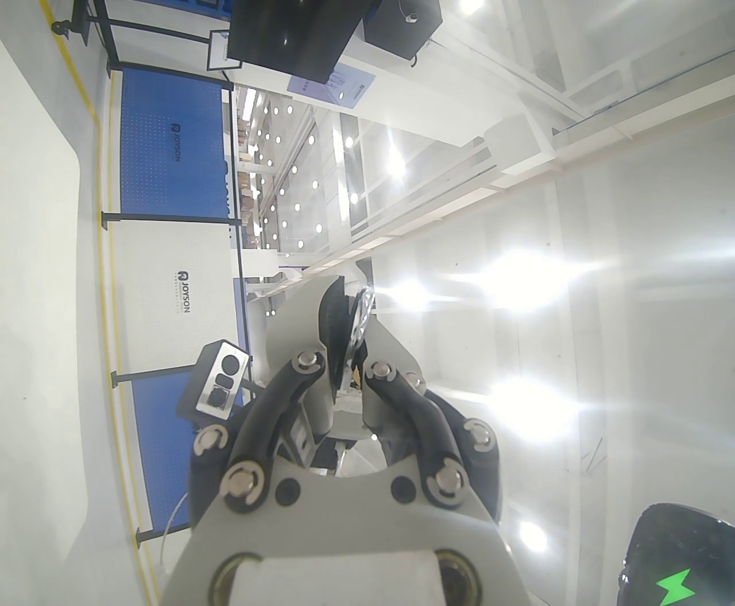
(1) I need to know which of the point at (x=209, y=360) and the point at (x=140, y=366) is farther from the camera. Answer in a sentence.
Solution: The farther one is the point at (x=140, y=366).
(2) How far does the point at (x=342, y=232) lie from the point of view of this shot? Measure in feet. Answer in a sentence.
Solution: It's about 18.9 ft away.
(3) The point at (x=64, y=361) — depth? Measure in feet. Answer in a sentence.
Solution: I'd say 1.2 ft.
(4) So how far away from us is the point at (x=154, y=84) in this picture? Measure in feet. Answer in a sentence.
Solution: The camera is 8.1 ft from the point at (x=154, y=84).
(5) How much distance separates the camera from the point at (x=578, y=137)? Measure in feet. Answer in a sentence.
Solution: The point at (x=578, y=137) sits about 10.7 ft away.
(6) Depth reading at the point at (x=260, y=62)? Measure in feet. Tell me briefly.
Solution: About 6.6 ft from the camera.
